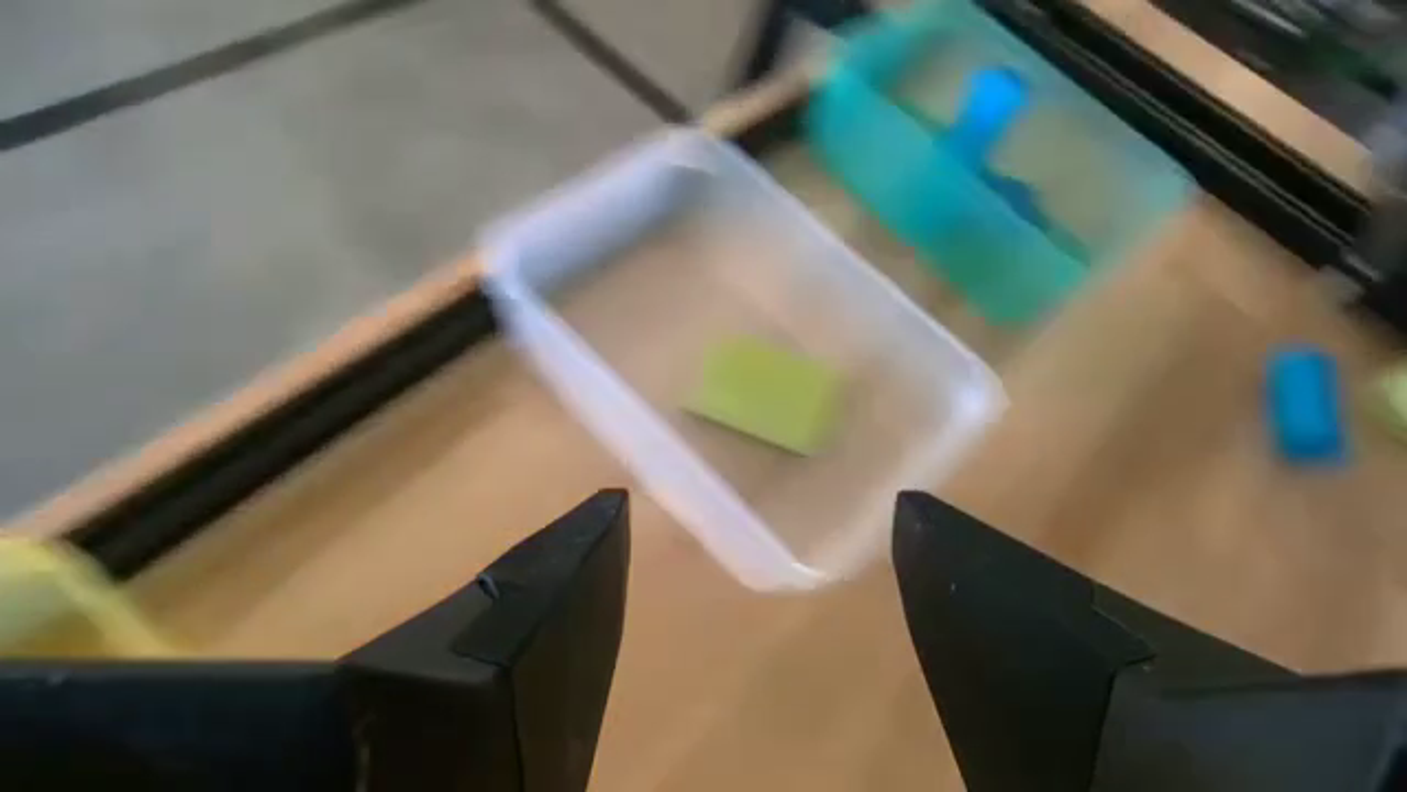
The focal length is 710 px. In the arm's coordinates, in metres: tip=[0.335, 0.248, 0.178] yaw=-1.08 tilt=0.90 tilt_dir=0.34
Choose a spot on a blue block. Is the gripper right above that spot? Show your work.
Blue block: pixel (983, 111)
Spot straight below the gripper: (641, 706)
Offset right in the image ≈ 0.172 m
Offset up in the image ≈ 0.309 m
Image right, in the arm's axes = (cos(yaw), sin(yaw)) = (cos(-1.08), sin(-1.08)) = (0.471, -0.882)
Image up, in the arm's axes = (-sin(yaw), cos(yaw)) = (0.882, 0.471)
Move = offset right × image right + offset up × image up = 0.172 × (0.471, -0.882) + 0.309 × (0.882, 0.471) = (0.354, -0.006) m
Goal = tip + move = (0.335, 0.248) + (0.354, -0.006) = (0.689, 0.242) m
Distance to move = √(0.354² + (-0.006)²) = 0.354 m
Lined up (within 0.02 m)? 0.354 ≥ 0.02, so no
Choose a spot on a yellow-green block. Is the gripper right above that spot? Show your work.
Yellow-green block: pixel (766, 397)
Spot straight below the gripper: (641, 706)
Offset right in the image ≈ 0.045 m
Offset up in the image ≈ 0.125 m
Image right, in the arm's axes = (cos(yaw), sin(yaw)) = (cos(-1.08), sin(-1.08)) = (0.471, -0.882)
Image up, in the arm's axes = (-sin(yaw), cos(yaw)) = (0.882, 0.471)
Move = offset right × image right + offset up × image up = 0.045 × (0.471, -0.882) + 0.125 × (0.882, 0.471) = (0.131, 0.019) m
Goal = tip + move = (0.335, 0.248) + (0.131, 0.019) = (0.466, 0.267) m
Distance to move = √(0.131² + 0.019²) = 0.132 m
Lined up (within 0.02 m)? 0.132 ≥ 0.02, so no
